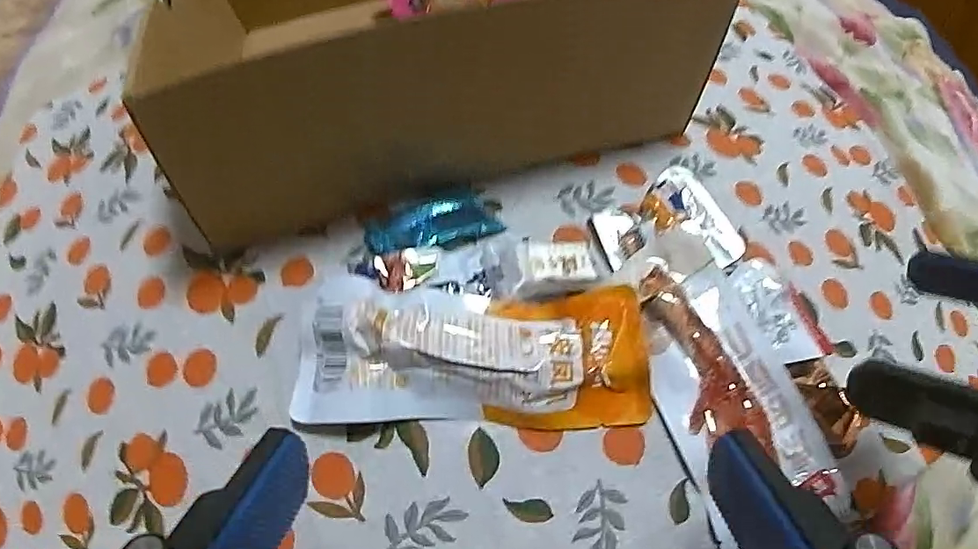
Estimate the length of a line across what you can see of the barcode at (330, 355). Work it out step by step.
Physical span ~ 3.6 cm
Edge pixels: (329, 305), (331, 384)
Apparent span = sqrt((331 - 329)**2 + (384 - 305)**2) = 79 px
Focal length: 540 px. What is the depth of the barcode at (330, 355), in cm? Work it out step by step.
Depth = focal length * physical span / apparent span = 540 * 3.6 / 79 = 24.6 cm
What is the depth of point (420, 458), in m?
0.23
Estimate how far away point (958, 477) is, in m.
0.27
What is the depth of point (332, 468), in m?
0.23
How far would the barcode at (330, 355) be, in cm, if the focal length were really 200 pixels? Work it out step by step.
Depth = focal length * physical span / apparent span = 200 * 3.6 / 79 = 9.1 cm
